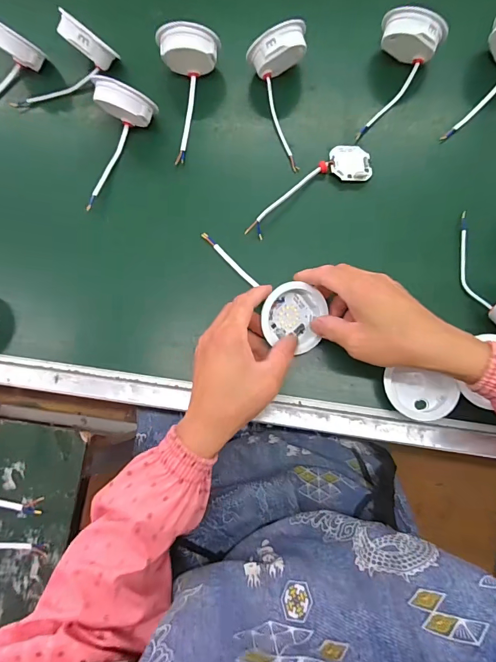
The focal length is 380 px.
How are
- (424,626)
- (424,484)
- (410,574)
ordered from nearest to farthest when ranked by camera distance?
(424,626)
(410,574)
(424,484)

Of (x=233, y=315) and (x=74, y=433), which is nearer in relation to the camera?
(x=233, y=315)

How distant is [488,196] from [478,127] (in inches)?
3.30

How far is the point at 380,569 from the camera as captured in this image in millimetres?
266

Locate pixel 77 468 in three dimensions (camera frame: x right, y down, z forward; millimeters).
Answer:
(-188, 152, 434)

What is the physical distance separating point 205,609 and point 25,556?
0.882 feet

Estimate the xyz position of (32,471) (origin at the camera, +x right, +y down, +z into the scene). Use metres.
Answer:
(-0.239, 0.156, 0.437)

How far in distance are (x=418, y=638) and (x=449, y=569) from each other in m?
0.057

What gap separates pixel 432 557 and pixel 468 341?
0.516 feet

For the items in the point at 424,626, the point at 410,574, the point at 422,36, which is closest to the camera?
the point at 424,626

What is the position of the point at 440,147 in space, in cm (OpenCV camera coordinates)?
(22.6, -21.6, 44.2)

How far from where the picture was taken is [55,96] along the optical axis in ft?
1.594

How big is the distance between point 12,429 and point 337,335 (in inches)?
14.83

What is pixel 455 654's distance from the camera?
0.698ft

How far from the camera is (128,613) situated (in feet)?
1.034

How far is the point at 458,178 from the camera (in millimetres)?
436

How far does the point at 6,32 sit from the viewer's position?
434 mm

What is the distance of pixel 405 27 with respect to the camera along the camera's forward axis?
15.91 inches

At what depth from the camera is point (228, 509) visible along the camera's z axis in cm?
43.0

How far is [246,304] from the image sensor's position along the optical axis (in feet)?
1.177

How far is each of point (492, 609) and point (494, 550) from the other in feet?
3.606

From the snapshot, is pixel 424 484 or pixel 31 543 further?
pixel 424 484

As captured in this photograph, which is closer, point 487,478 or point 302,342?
point 302,342
